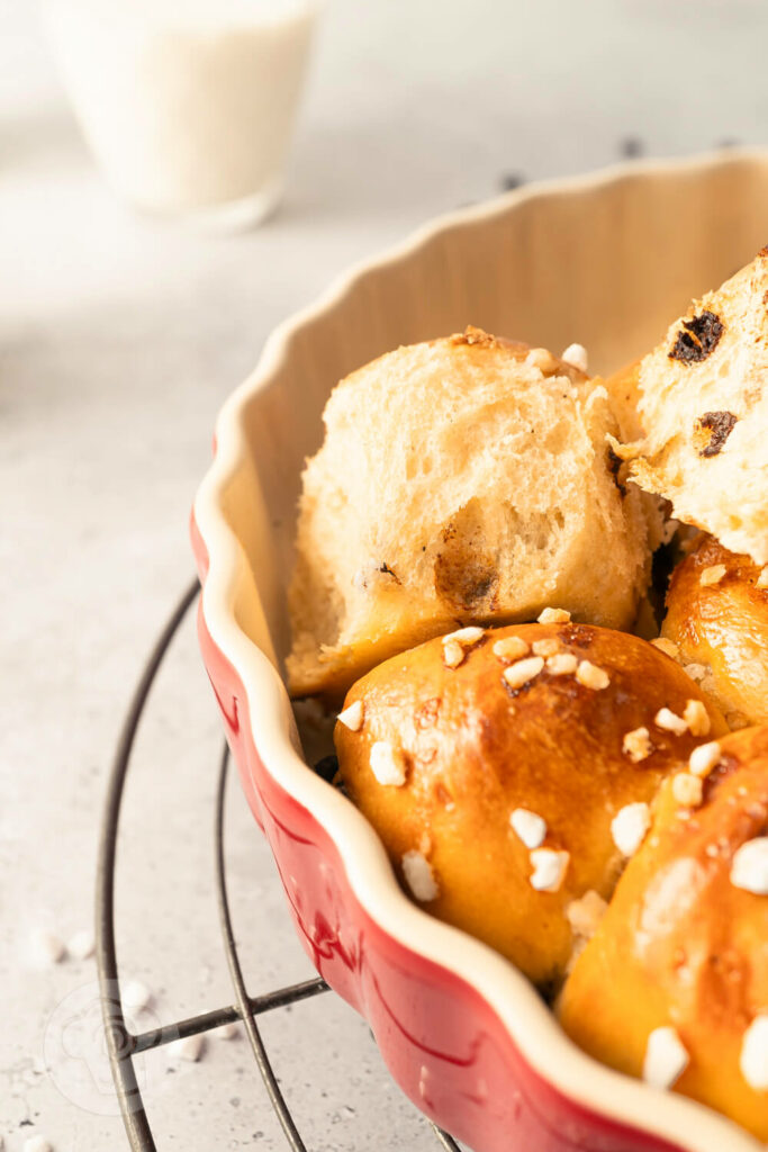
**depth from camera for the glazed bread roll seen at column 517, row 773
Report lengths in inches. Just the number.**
13.0

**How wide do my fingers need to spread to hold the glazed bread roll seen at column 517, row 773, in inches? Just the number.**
2.4

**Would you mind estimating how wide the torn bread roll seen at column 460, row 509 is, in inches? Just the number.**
2.9

